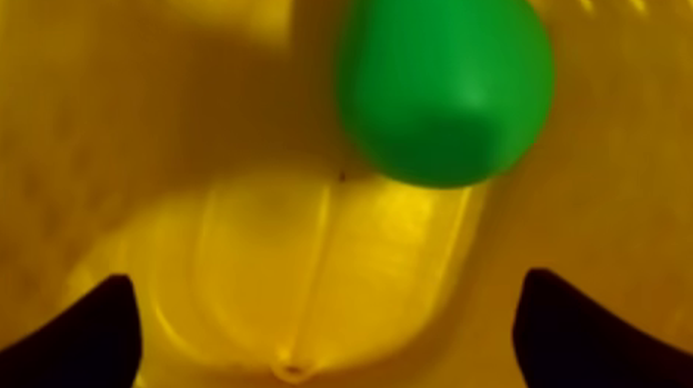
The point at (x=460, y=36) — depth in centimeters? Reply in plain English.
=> Around 12.9cm.
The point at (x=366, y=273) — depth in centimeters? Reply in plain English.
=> Around 21.8cm.
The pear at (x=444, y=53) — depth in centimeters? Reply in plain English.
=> Around 12.9cm.
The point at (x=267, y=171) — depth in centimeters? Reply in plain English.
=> Around 20.0cm.
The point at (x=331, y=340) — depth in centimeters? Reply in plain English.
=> Around 22.4cm.
